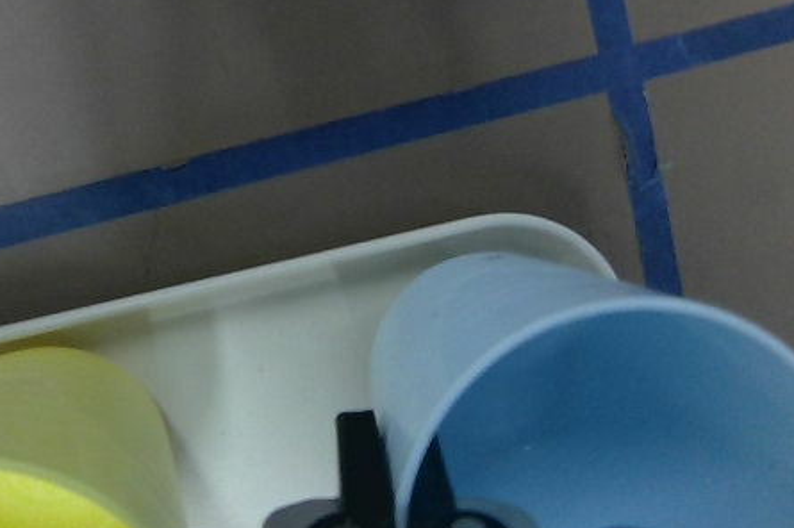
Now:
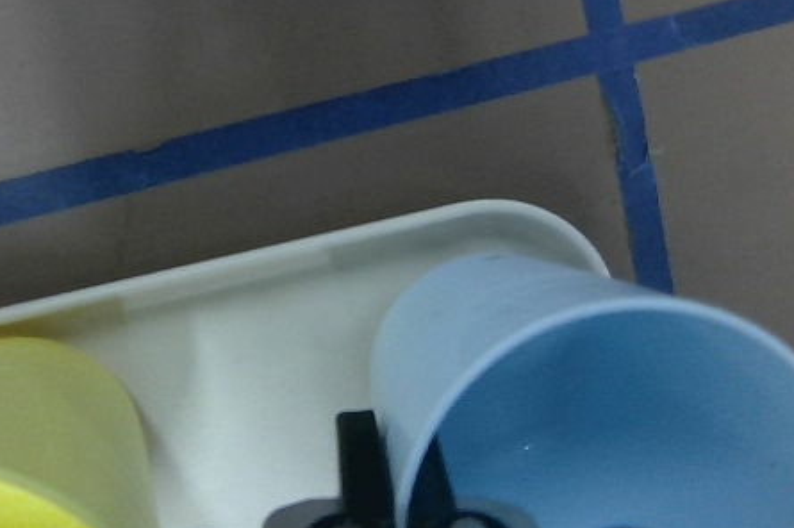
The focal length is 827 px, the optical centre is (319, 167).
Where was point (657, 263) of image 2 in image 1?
[667, 272]
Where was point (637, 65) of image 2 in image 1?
[647, 83]
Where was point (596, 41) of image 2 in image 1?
[606, 61]
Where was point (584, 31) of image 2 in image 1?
[594, 50]
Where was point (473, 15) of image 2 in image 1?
[486, 35]
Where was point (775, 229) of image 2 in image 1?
[781, 241]
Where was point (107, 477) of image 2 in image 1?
[140, 481]
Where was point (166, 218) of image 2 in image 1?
[191, 232]
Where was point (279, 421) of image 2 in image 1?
[299, 428]
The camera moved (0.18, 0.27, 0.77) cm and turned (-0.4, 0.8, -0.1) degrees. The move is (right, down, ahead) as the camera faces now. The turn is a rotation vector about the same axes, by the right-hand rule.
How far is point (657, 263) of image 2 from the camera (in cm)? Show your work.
Match in image 1: (667, 272)
Lens distortion: small
Corrected for the turn = (667, 272) rotated by (0.4, -0.8, 0.1) degrees = (653, 266)
Parallax in x = 653 - 657 = -4 px, too small to triangulate
Depth by eye ≈ 22.1 cm
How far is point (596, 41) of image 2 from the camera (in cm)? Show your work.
Match in image 1: (606, 61)
Lens distortion: small
Corrected for the turn = (606, 61) rotated by (0.4, -0.8, 0.1) degrees = (594, 56)
Parallax in y = 56 - 41 = 15 px
Pixels from centre = 56 - 167 = -111 px
Depth = (focal length · move down - pixels from centre · move ahead) / parallax = (827 · 0.27 - (-111) · 0.77) / 15 = (223.29 - (-85.47)) / 15 = 308.76 / 15 = 20.6 cm
